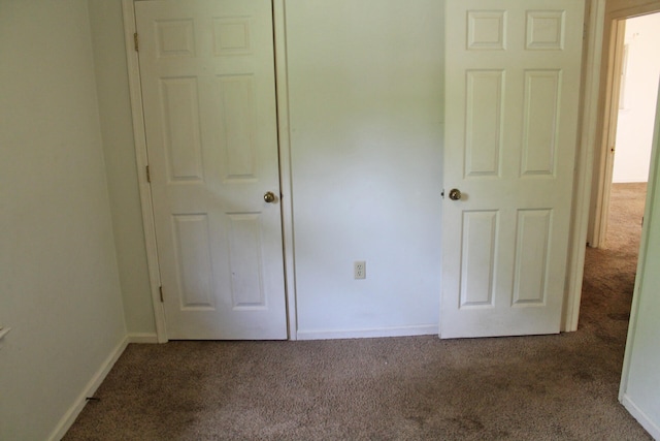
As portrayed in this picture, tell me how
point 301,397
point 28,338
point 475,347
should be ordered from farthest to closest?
point 475,347
point 301,397
point 28,338

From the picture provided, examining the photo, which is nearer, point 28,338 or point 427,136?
point 28,338

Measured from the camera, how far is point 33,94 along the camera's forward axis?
1822 mm

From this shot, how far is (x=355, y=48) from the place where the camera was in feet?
7.80

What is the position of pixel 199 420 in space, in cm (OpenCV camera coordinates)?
(-60, 93, 197)

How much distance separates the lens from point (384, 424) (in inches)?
75.4

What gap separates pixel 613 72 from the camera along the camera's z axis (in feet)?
12.9

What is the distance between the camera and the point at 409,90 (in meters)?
2.43

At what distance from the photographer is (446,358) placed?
243 centimetres

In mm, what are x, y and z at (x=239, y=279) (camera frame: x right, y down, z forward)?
(-551, 359, 2598)

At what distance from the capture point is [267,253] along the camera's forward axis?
257 cm

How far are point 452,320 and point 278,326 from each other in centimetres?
107

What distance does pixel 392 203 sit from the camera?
100 inches

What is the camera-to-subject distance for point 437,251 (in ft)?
8.57

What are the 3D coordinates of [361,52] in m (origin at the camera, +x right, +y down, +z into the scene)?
(0.18, -0.94, 2.38)

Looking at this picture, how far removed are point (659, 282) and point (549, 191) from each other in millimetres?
809

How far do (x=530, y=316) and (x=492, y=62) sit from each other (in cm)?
152

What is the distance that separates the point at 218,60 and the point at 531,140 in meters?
1.82

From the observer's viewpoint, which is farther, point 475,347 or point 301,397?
point 475,347

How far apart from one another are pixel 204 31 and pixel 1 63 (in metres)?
1.00

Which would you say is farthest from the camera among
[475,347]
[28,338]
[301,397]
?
[475,347]

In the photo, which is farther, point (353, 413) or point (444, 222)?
point (444, 222)

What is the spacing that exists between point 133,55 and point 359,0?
1279 mm
